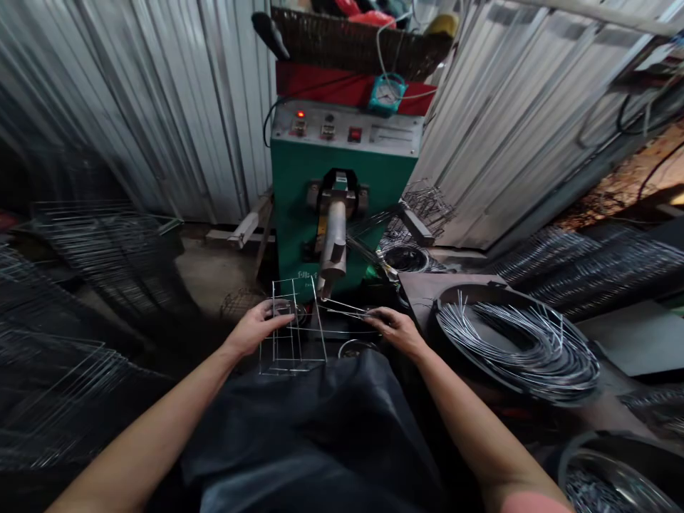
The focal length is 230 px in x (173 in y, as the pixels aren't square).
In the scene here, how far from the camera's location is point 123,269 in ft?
2.268

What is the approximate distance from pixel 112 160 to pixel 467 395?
69.55 inches

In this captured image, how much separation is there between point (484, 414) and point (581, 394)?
39.1 cm

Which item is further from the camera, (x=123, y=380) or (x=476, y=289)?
(x=476, y=289)

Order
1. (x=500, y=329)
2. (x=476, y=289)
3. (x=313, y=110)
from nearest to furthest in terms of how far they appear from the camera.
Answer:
(x=313, y=110)
(x=500, y=329)
(x=476, y=289)

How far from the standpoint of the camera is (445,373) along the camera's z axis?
333mm

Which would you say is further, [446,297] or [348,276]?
[348,276]

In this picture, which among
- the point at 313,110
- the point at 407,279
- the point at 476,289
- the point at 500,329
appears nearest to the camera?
the point at 313,110

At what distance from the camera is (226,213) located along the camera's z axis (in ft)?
4.518

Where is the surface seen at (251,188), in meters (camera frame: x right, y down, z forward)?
(-0.493, -0.489, 1.231)

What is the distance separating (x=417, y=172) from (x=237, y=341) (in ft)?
4.148

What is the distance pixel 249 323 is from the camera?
13.93 inches

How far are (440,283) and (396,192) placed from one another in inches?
20.29

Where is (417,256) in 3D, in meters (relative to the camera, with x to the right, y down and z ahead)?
(0.404, 0.005, 1.226)

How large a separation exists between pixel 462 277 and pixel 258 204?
0.845m

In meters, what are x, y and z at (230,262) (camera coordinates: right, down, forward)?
(-0.698, 0.053, 1.391)

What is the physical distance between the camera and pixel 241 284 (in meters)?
1.213

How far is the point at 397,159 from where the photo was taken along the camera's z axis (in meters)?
0.558

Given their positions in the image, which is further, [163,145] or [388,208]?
[163,145]

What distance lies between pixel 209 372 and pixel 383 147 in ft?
2.161

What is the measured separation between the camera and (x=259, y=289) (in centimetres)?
124.3

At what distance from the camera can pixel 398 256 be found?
48.68 inches

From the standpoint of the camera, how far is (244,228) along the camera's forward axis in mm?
495
